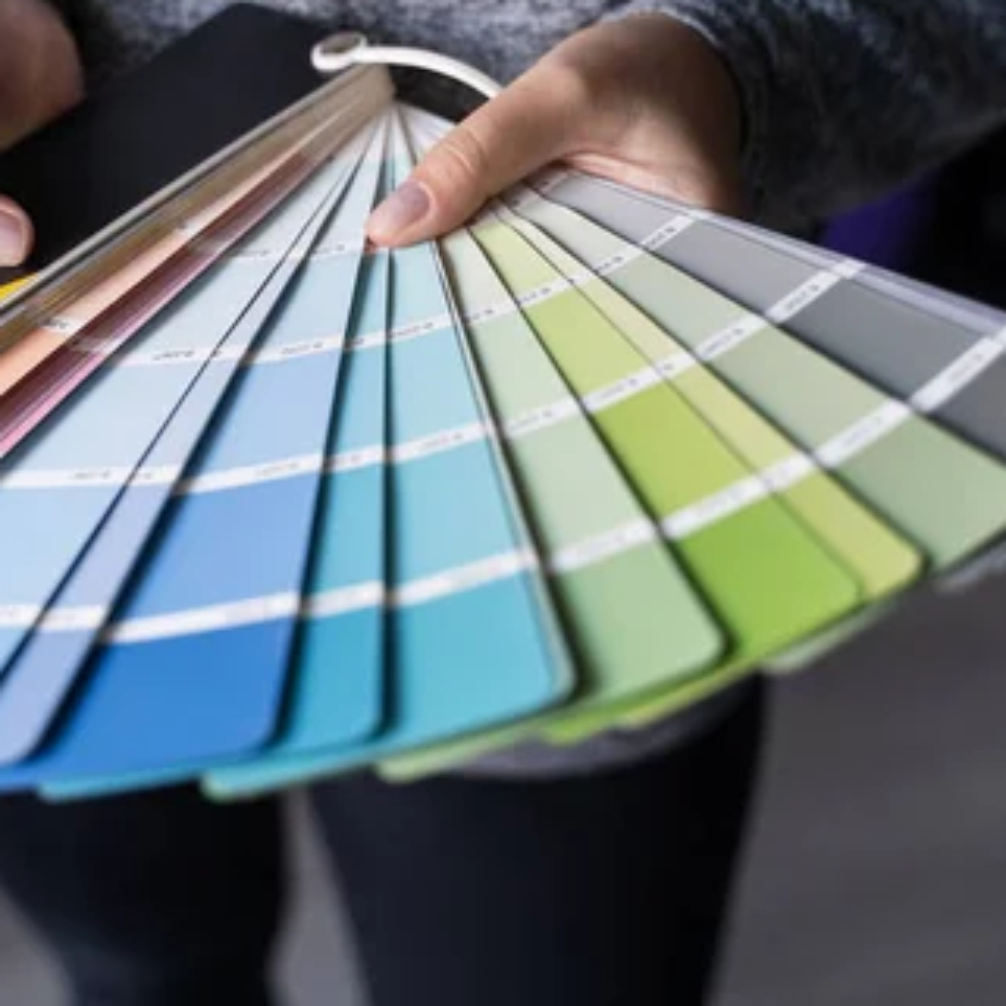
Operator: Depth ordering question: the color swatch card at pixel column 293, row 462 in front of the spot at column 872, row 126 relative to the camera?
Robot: yes
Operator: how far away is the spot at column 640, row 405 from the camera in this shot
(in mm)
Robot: About 685 mm from the camera.
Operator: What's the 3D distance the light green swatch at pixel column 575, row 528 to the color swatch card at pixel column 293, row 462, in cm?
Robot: They're about 7.4 cm apart.
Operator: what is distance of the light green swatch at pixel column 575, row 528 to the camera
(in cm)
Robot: That's 65.9 cm.
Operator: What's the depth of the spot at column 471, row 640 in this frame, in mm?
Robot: Roughly 635 mm.
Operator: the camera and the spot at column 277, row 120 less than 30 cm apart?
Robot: no
